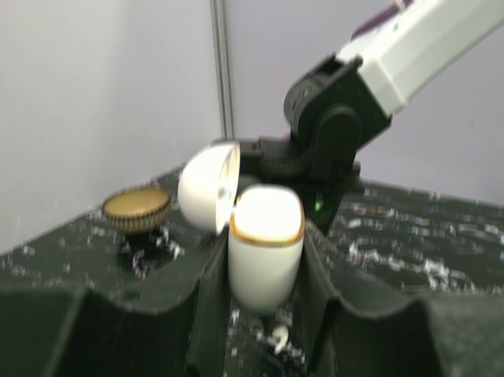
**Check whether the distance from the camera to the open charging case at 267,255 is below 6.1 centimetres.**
No

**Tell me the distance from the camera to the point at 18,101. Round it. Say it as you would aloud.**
Sixty centimetres

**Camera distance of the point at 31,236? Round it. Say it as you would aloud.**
Sixty-six centimetres

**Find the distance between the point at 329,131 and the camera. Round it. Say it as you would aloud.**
Twenty-seven centimetres

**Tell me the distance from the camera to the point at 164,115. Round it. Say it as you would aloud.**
Eighty-six centimetres

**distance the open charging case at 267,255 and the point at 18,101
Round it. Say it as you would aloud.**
Sixty-four centimetres

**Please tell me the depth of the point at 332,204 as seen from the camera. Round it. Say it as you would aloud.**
Thirty-one centimetres

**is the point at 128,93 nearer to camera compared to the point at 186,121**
Yes

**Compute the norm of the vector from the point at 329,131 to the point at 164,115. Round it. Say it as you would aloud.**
Sixty-six centimetres

